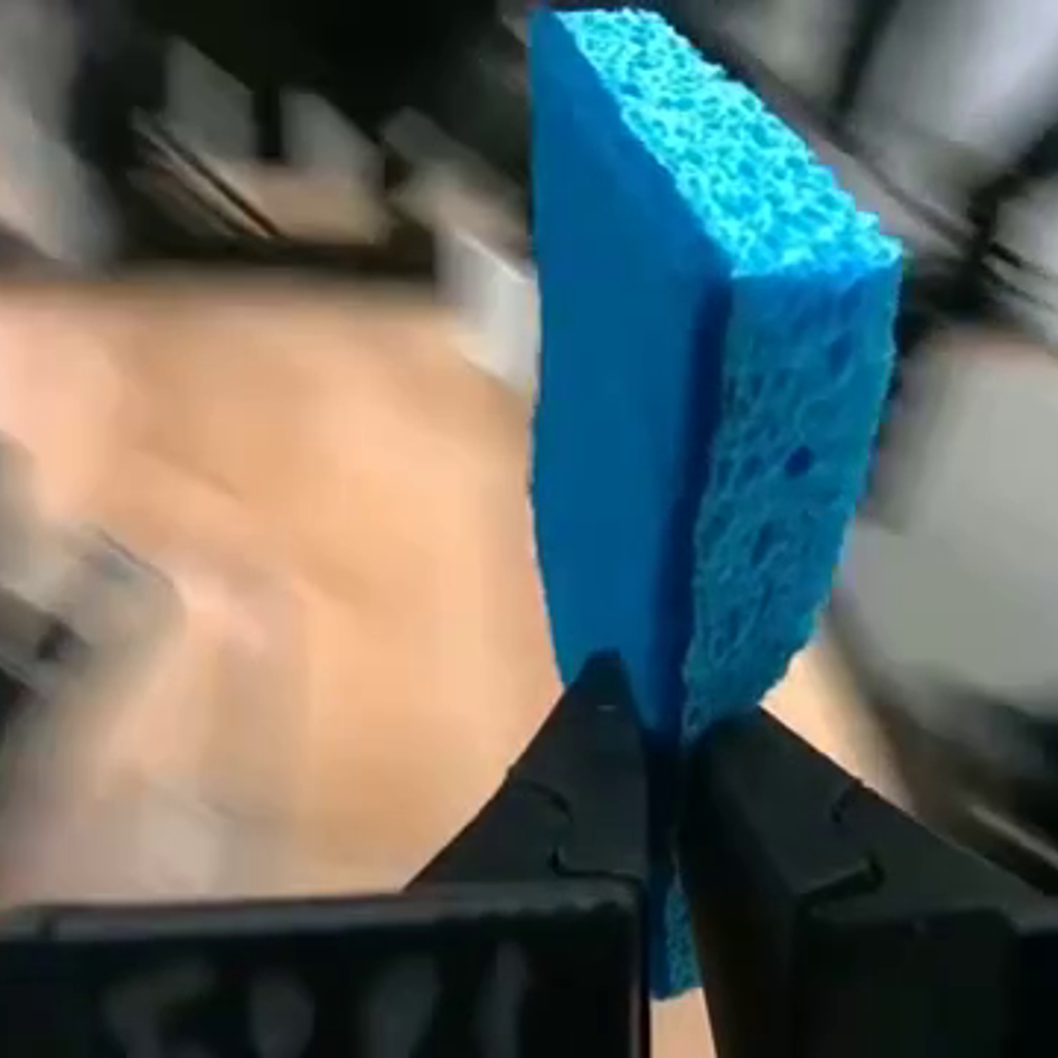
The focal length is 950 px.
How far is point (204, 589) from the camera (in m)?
0.456
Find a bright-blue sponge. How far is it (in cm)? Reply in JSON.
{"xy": [721, 268], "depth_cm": 6.5}
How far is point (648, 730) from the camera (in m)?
0.090
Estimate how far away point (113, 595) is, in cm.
44.2
